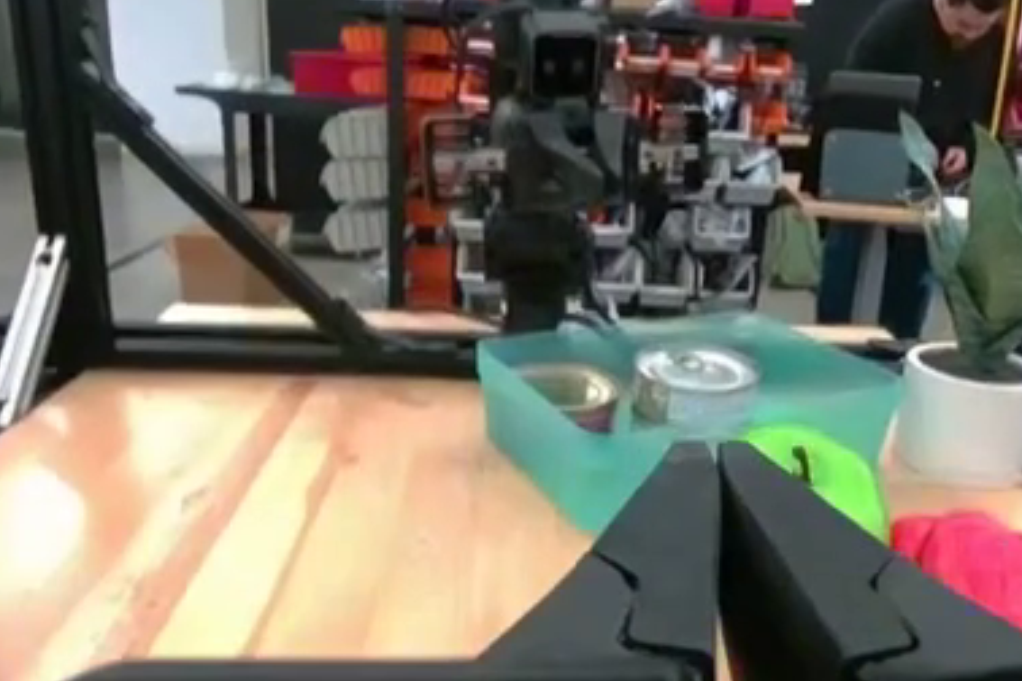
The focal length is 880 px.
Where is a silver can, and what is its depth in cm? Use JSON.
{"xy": [693, 393], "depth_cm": 56.4}
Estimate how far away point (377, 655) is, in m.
0.402
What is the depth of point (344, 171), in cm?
271.3
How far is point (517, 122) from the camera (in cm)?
51.8
